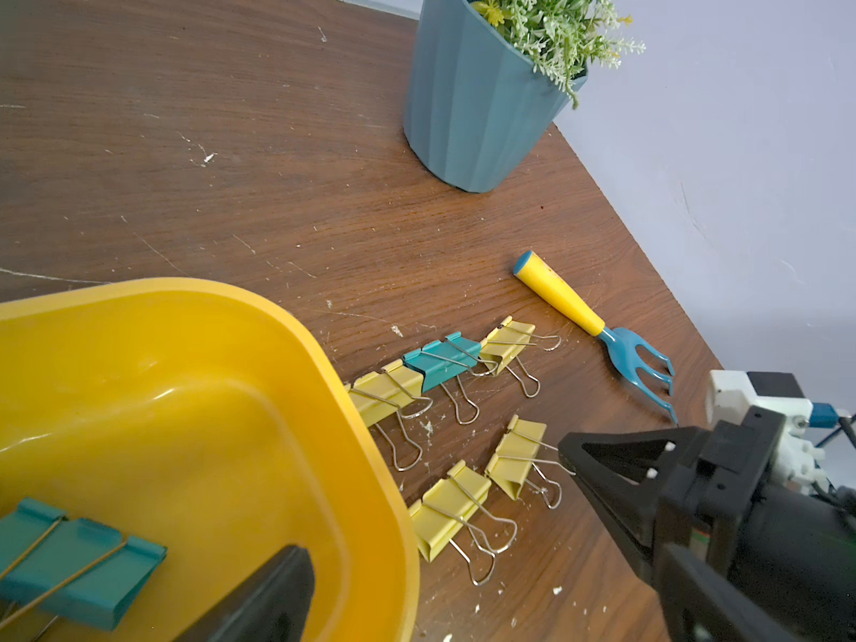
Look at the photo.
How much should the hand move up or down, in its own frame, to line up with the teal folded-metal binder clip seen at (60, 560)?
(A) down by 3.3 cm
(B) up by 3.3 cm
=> (A) down by 3.3 cm
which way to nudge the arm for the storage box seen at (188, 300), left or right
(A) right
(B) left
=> (B) left
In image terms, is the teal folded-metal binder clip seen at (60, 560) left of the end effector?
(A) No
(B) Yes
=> (B) Yes
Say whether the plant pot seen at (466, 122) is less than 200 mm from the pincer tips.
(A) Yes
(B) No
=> (B) No
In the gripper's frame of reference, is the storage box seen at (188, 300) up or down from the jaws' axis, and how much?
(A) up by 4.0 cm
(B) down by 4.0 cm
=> (A) up by 4.0 cm
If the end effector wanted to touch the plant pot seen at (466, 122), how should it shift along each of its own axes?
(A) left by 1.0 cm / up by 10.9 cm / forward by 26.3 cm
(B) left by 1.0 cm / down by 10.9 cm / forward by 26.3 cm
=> (A) left by 1.0 cm / up by 10.9 cm / forward by 26.3 cm
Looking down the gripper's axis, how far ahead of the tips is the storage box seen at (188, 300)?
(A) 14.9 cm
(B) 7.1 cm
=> (B) 7.1 cm
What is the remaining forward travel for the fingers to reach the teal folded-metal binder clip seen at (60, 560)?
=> 2.1 cm
